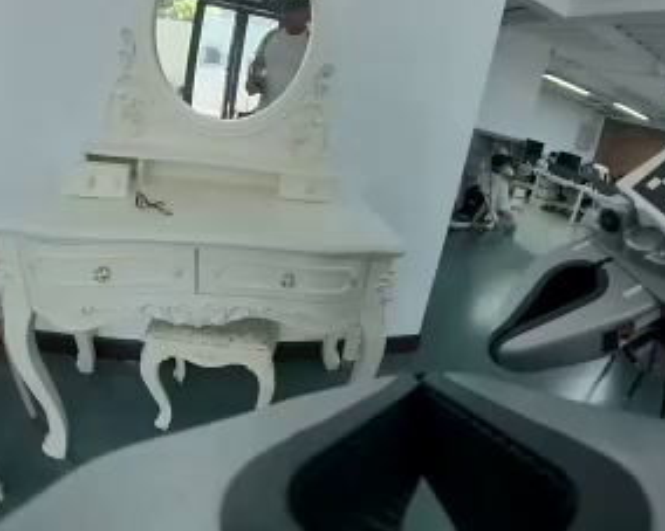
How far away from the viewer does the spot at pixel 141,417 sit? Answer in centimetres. 119.2
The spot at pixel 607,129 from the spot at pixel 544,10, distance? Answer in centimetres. 264.0
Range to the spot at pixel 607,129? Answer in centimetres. 417.9
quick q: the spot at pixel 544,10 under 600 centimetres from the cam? yes
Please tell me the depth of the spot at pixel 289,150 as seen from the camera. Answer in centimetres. 112.8
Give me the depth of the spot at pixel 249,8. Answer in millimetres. 931
